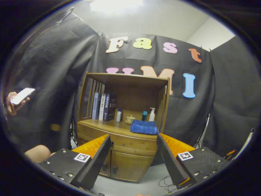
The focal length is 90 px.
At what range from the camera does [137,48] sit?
91.9 centimetres

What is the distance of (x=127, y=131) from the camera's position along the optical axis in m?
0.53

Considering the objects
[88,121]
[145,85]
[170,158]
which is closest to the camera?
[170,158]

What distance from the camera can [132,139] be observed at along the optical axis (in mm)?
452

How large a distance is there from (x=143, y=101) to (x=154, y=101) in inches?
4.18

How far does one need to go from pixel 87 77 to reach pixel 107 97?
0.24 meters

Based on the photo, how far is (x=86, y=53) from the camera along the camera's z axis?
88.3cm

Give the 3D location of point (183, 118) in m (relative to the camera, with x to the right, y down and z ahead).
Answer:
(0.552, 0.239, 0.791)

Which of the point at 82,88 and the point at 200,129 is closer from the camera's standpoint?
the point at 82,88

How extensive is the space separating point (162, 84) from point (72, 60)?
0.93 m

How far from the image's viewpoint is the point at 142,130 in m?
0.50

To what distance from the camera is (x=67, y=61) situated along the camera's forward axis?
2.151 ft

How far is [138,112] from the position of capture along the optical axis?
83.6 centimetres

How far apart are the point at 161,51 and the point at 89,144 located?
113.0 centimetres

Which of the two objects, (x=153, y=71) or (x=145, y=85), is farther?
(x=153, y=71)

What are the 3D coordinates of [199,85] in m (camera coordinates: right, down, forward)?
(0.788, -0.175, 0.785)

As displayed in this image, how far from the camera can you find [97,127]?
1.700 ft
